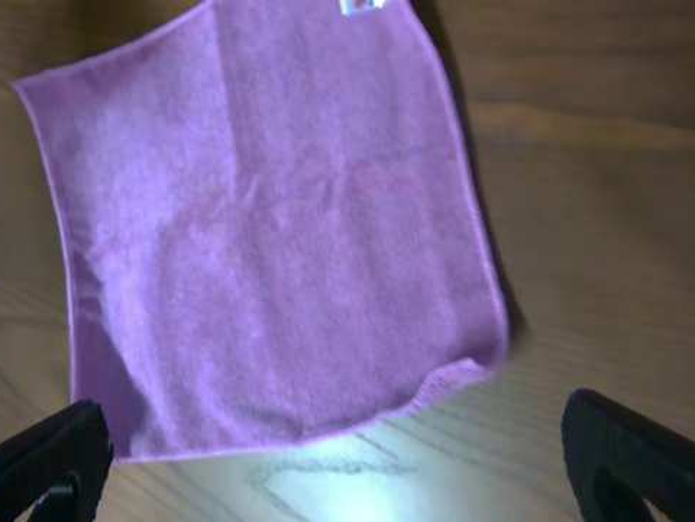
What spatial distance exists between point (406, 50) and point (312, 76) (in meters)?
0.060

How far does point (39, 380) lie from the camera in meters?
0.377

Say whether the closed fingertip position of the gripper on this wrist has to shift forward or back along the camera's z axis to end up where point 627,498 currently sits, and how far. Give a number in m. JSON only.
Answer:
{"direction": "back", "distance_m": 0.023}

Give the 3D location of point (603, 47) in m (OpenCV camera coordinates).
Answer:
(0.124, -0.104, 0.233)

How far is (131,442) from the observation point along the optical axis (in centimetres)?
33.3

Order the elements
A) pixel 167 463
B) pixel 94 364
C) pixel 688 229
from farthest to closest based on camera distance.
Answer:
1. pixel 94 364
2. pixel 167 463
3. pixel 688 229

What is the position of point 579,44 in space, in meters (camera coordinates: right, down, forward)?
(0.115, -0.107, 0.236)

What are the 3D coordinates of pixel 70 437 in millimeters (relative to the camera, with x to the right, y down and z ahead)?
(-51, 32, 83)

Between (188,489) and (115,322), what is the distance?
5.19 inches

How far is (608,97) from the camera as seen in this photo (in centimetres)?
23.1

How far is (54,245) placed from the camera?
0.375 m

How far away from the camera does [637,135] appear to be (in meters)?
0.226

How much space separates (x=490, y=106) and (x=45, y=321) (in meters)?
0.373

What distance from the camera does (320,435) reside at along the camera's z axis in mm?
281

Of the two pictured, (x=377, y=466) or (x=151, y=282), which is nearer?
(x=377, y=466)

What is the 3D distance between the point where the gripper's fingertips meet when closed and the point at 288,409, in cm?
20.5

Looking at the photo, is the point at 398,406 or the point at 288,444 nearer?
the point at 398,406

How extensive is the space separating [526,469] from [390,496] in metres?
0.076

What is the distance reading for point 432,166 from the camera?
261 millimetres

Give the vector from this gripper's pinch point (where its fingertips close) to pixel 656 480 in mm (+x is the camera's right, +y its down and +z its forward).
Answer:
(48, -4, -28)

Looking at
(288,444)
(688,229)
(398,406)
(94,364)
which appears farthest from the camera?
(94,364)

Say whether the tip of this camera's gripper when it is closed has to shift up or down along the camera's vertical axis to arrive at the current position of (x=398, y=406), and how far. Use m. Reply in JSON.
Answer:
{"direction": "down", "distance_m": 0.045}

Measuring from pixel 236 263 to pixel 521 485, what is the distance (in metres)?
0.206

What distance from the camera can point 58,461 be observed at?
0.079 meters

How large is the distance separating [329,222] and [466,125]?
0.309ft

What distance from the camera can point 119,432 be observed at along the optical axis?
1.105ft
